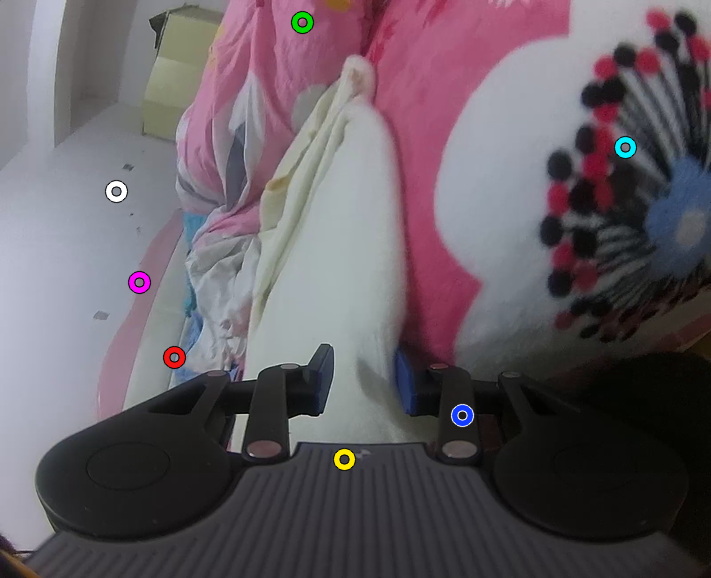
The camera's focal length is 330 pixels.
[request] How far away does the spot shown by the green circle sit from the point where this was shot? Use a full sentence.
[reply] Along the camera's viewing axis, the spot shown by the green circle is 45.5 cm out.
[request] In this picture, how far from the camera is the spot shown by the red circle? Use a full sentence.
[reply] As far as I can tell, the spot shown by the red circle is 137.5 cm from the camera.
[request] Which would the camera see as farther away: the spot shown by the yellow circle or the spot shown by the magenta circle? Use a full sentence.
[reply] In this photo, of the spot shown by the yellow circle and the spot shown by the magenta circle, the more distant one is the spot shown by the magenta circle.
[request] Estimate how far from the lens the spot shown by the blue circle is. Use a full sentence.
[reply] The z-distance from the camera to the spot shown by the blue circle is 6.9 cm.
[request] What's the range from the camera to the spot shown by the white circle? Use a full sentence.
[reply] The depth of the spot shown by the white circle is 180.1 cm.
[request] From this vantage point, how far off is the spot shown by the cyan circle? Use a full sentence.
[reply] The distance between the lens and the spot shown by the cyan circle is 7.6 cm.
